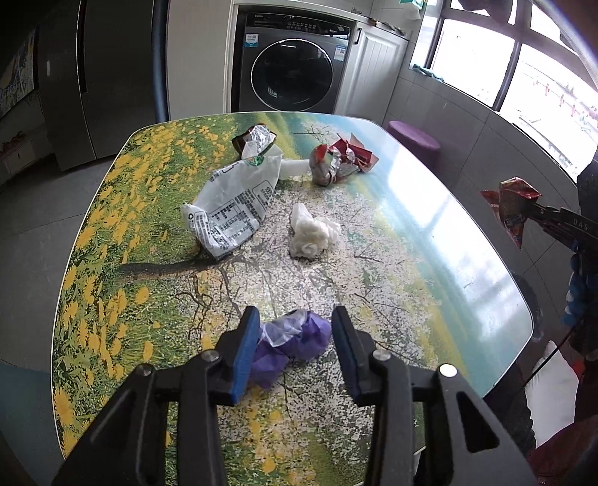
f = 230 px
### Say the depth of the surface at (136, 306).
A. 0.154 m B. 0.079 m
A.

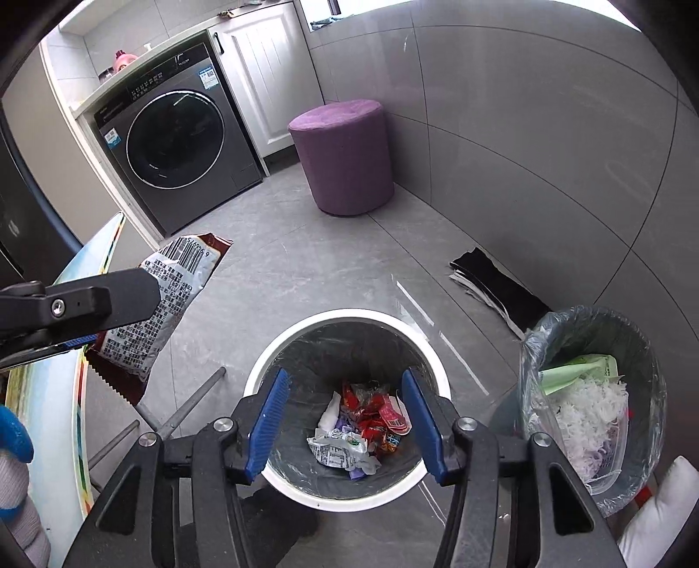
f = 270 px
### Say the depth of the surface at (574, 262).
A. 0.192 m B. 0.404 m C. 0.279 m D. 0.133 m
B.

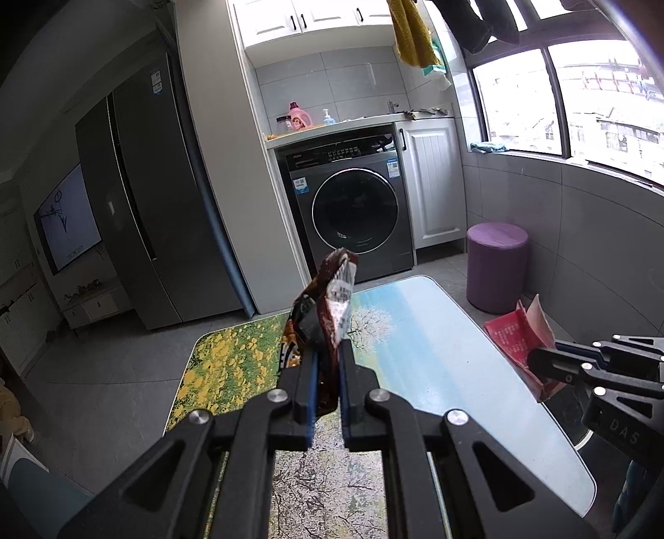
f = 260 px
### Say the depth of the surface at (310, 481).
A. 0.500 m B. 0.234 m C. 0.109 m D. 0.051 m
B.

